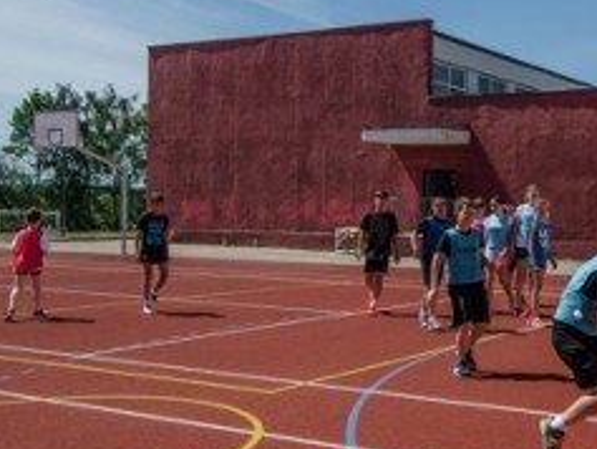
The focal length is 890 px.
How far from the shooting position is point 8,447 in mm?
8025

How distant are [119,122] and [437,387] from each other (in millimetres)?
70140

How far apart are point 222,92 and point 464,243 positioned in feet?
95.0

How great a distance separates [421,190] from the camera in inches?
1285

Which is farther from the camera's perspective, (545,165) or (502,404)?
(545,165)

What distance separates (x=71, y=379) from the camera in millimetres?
10927

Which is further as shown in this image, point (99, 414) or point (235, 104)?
point (235, 104)

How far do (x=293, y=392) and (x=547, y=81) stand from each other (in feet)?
117

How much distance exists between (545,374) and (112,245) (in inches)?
1489

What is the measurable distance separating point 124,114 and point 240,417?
70.9m

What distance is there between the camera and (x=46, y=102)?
76637 millimetres

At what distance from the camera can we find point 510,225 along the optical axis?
51.1ft

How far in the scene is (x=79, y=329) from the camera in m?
15.2

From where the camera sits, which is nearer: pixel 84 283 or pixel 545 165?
pixel 84 283

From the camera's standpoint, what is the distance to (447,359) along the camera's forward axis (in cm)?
1149

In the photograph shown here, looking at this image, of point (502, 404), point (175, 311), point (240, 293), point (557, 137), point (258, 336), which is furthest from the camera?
point (557, 137)

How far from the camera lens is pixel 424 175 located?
107 feet

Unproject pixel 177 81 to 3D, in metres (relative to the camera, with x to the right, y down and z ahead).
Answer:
(-5.05, -6.23, 40.84)

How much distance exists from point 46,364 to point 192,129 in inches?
1135

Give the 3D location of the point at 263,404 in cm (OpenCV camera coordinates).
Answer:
(-31, 181, 926)

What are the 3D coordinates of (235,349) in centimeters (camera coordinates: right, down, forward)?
(-81, 173, 1281)

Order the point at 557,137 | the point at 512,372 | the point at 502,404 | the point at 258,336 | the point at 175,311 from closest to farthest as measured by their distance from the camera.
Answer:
the point at 502,404 < the point at 512,372 < the point at 258,336 < the point at 175,311 < the point at 557,137

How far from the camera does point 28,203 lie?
7318 centimetres
